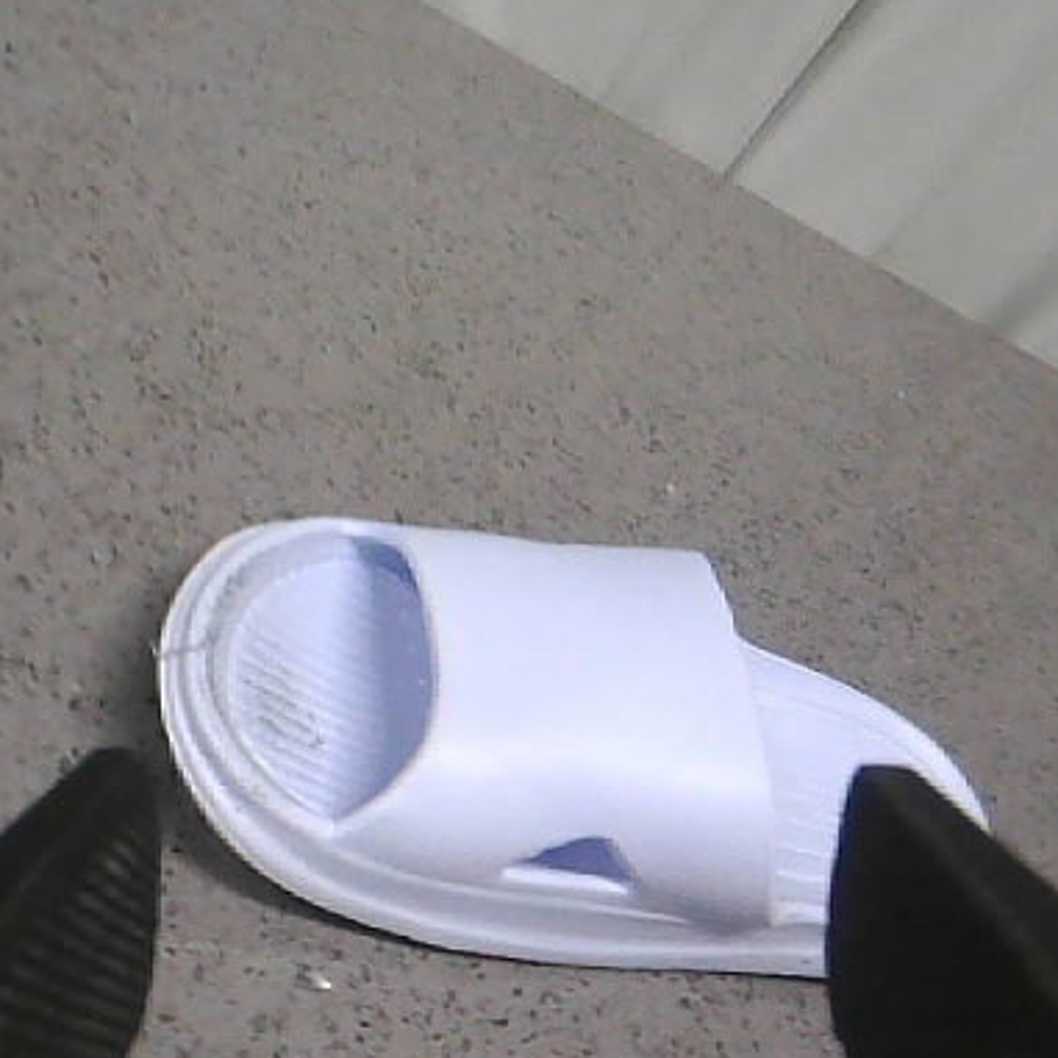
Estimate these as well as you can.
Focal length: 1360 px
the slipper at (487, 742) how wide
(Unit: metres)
0.09 meters
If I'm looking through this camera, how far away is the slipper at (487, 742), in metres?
0.27 meters
